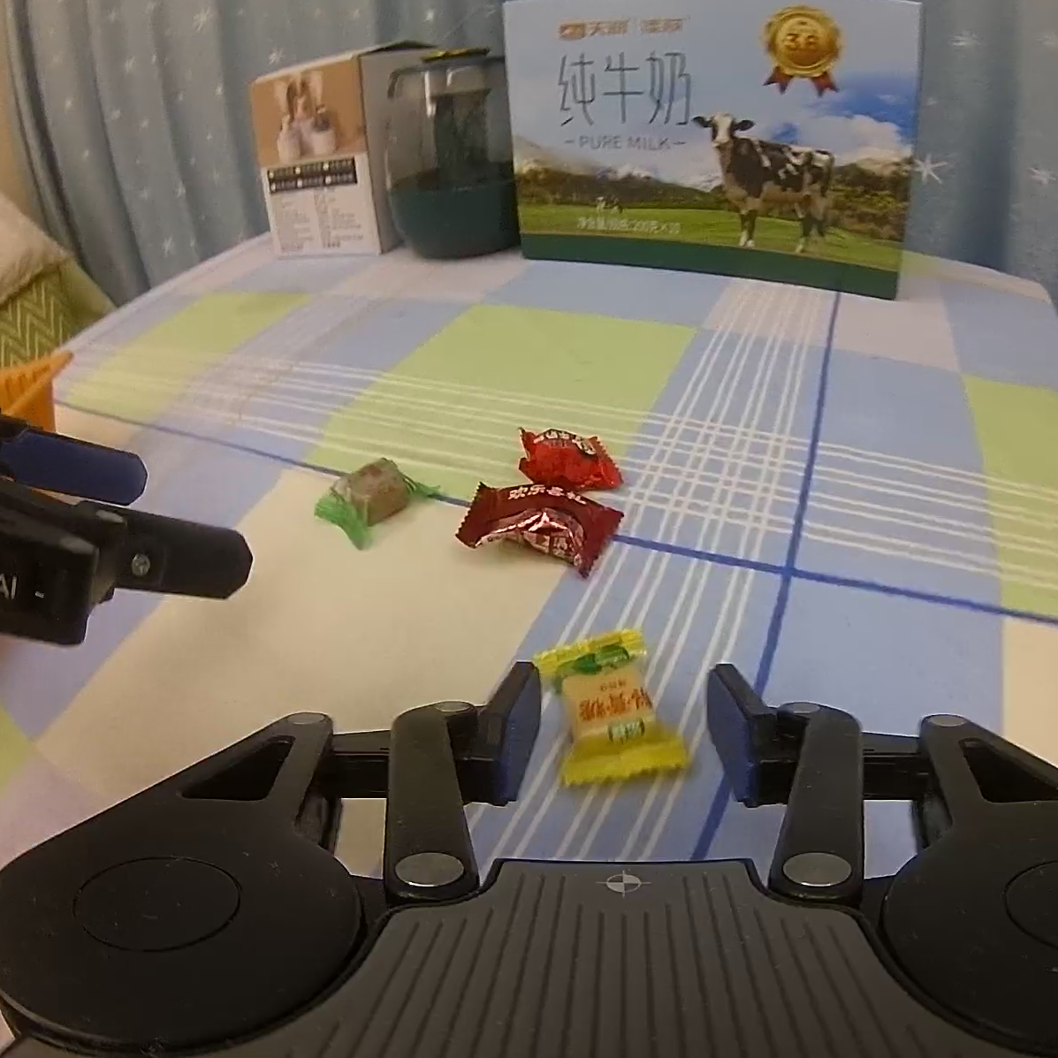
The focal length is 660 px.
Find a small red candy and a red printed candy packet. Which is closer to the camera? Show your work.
Small red candy: at (558, 457), depth ≈ 24.5 cm
Red printed candy packet: at (552, 521), depth ≈ 22.2 cm
Depths: 22.2 < 24.5
Closer: red printed candy packet
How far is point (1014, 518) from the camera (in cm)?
23.0
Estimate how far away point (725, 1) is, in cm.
30.9
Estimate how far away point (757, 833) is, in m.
0.15
